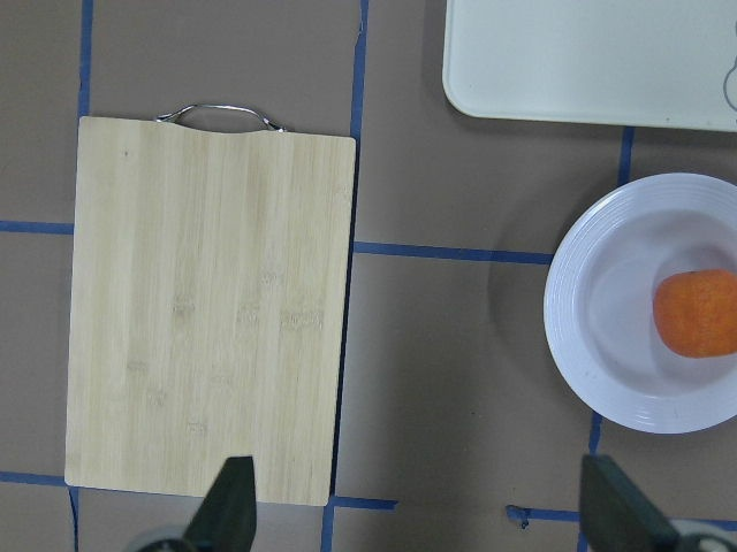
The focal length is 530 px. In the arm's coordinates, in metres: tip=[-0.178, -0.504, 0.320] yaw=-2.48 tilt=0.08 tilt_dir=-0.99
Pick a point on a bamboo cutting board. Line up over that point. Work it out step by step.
Bamboo cutting board: at (211, 235)
Going straight down, the gripper lands at: (386, 329)
Error right in the image ≈ -0.151 m
Error up in the image ≈ 0.088 m
Image right, in the arm's axes = (cos(yaw), sin(yaw)) = (cos(-2.48), sin(-2.48)) = (-0.789, -0.614)
Image up, in the arm's axes = (-sin(yaw), cos(yaw)) = (0.614, -0.789)
Move = error right · image right + error up · image up = -0.151 · (-0.789, -0.614) + 0.088 · (0.614, -0.789) = (0.173, 0.023) m
Goal = tip + move = (-0.178, -0.504) + (0.173, 0.023) = (-0.005, -0.481) m
Length of the move = √(0.173² + 0.023²) = 0.175 m
Lined up before the move (within 0.02 m)? 0.175 ≥ 0.02, so no
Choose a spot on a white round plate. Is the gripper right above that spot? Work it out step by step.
White round plate: at (663, 224)
Going straight down, the gripper lands at: (386, 329)
Error right in the image ≈ 0.239 m
Error up in the image ≈ 0.087 m
Image right, in the arm's axes = (cos(yaw), sin(yaw)) = (cos(-2.48), sin(-2.48)) = (-0.789, -0.614)
Image up, in the arm's axes = (-sin(yaw), cos(yaw)) = (0.614, -0.789)
Move = error right · image right + error up · image up = 0.239 · (-0.789, -0.614) + 0.087 · (0.614, -0.789) = (-0.135, -0.215) m
Goal = tip + move = (-0.178, -0.504) + (-0.135, -0.215) = (-0.313, -0.719) m
Length of the move = √((-0.135)² + (-0.215)²) = 0.254 m
Lined up (within 0.02 m)? 0.254 ≥ 0.02, so no
